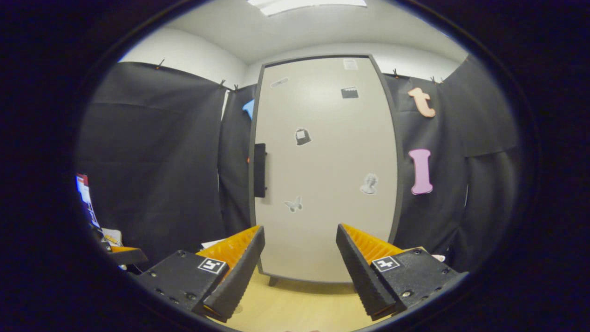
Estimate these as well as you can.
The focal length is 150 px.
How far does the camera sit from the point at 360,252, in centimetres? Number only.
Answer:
8.4
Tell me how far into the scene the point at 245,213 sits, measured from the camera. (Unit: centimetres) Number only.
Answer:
97.5
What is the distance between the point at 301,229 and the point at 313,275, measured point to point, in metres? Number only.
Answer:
0.202
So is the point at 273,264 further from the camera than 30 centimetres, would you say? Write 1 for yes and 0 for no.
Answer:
1
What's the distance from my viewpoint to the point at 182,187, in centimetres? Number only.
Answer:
78.7
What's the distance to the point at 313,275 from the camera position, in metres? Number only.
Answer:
0.341
